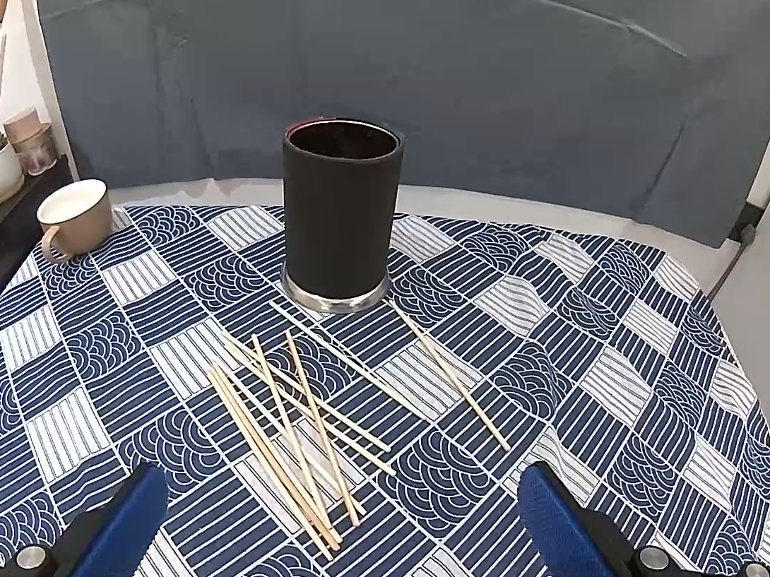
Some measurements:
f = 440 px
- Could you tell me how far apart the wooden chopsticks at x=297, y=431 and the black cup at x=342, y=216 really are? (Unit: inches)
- 7.2 inches
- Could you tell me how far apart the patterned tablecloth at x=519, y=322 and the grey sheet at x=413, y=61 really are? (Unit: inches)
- 13.5 inches
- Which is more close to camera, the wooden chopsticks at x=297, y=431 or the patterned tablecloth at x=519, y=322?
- the wooden chopsticks
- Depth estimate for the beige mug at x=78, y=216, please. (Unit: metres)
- 0.436 metres
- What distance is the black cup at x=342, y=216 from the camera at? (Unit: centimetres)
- 35.9 centimetres
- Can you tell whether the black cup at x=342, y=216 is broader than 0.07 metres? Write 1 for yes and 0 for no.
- 1
